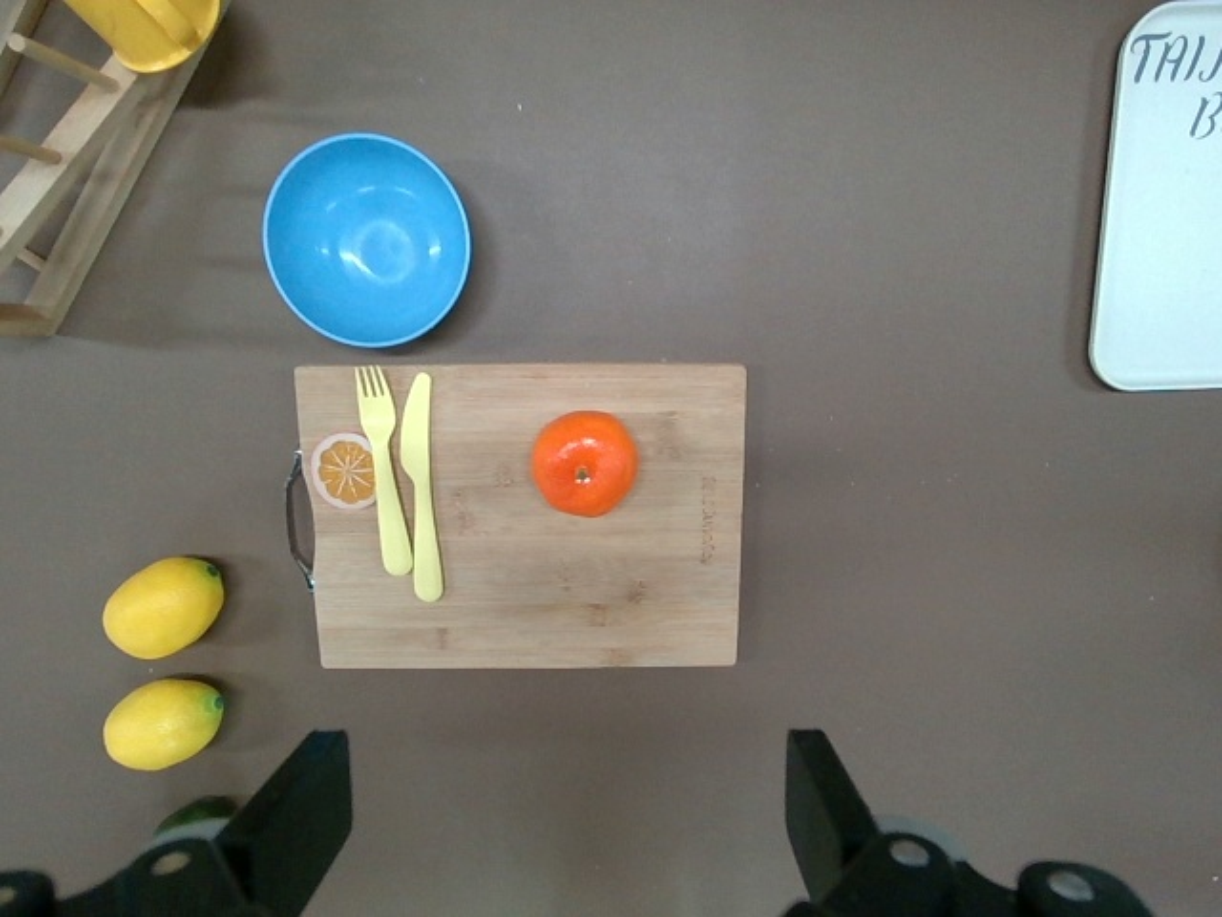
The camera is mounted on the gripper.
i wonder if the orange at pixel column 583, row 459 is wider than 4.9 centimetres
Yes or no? Yes
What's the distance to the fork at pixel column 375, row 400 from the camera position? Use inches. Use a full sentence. The camera is separated from the fork at pixel column 375, row 400 by 21.0 inches.
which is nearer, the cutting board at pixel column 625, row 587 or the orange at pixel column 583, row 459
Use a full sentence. Depth-wise, of the cutting board at pixel column 625, row 587 and the orange at pixel column 583, row 459, the nearer is the orange.
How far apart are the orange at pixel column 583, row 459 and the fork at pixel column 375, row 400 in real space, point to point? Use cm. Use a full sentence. The Euclidean distance from the orange at pixel column 583, row 459 to the fork at pixel column 375, row 400 measures 16.3 centimetres.
